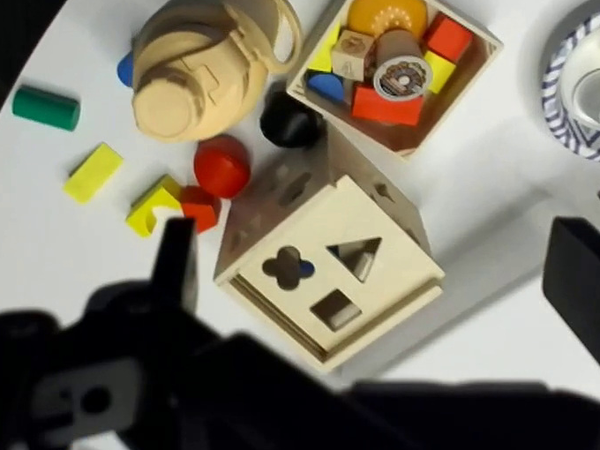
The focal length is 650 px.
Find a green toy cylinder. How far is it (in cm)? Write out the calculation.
Pixel: (47, 109)
Edge pixels: (13, 98), (78, 117)
Size in the image = sqrt((78 - 13)^2 + (117 - 98)^2) = 68 px
True size ≈ 6.6 cm
Distance = focal length * true size / size in the image = 650 * 6.6 / 68 = 63.1 cm
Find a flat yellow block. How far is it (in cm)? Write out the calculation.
Pixel: (92, 171)
Edge pixels: (71, 197), (113, 151)
Size in the image = sqrt((113 - 71)^2 + (197 - 151)^2) = 62 px
True size ≈ 7.0 cm
Distance = focal length * true size / size in the image = 650 * 7.0 / 62 = 73.4 cm
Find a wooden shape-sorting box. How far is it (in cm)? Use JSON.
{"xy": [326, 274], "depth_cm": 57.5}
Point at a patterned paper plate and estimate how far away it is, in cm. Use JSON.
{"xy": [581, 58], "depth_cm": 59.5}
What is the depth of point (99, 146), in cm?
67.8
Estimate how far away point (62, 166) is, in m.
0.693
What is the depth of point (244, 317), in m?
0.758
